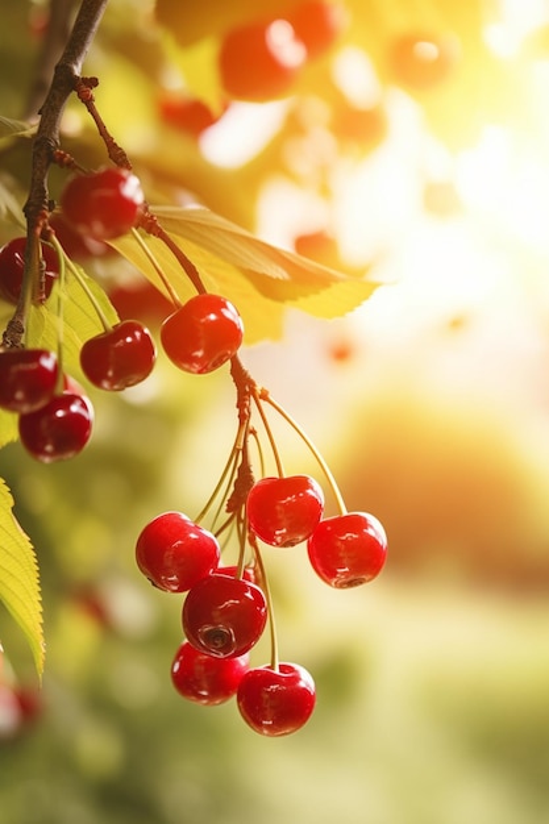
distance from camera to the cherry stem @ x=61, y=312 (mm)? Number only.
340
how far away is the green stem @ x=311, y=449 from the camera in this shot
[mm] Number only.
392
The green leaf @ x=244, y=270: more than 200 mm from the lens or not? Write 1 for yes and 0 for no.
1
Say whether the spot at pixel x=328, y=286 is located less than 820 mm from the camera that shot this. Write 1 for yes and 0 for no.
1
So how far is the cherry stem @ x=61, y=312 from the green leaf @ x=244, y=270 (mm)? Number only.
107
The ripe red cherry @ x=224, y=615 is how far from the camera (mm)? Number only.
372
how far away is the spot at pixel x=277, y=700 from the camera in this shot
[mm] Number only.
400
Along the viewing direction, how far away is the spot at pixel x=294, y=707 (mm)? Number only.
403
